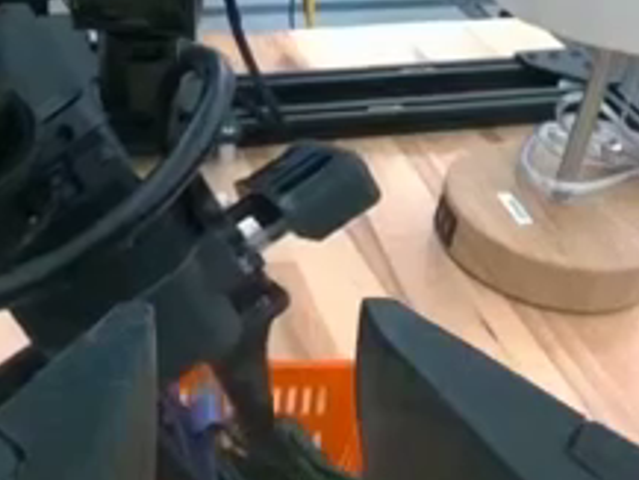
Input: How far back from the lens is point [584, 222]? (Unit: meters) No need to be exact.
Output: 0.61 m
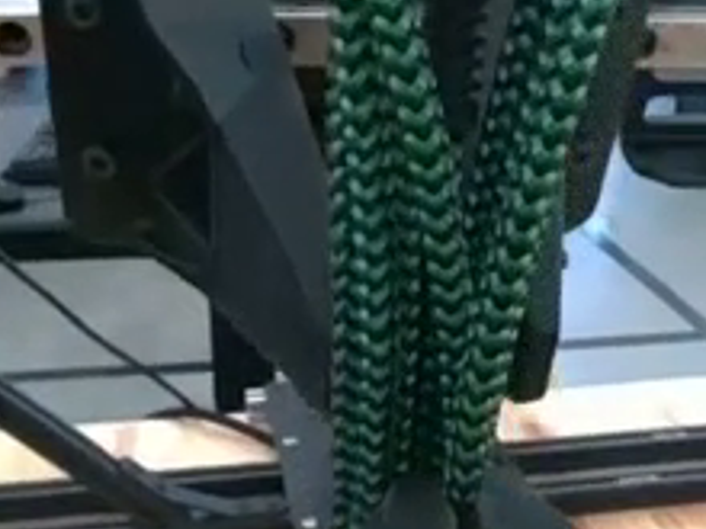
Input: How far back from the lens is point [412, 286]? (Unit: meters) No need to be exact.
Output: 0.10 m
